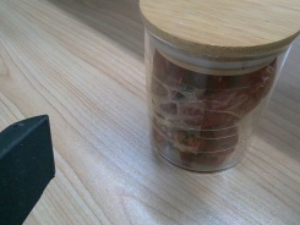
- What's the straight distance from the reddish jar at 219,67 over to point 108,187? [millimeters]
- around 85 mm
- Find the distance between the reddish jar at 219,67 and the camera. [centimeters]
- around 9.0 cm
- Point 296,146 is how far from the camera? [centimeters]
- around 15.0 cm
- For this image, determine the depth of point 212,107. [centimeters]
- around 10.5 cm
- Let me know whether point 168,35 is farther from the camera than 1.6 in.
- yes
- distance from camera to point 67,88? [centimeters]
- around 19.3 cm
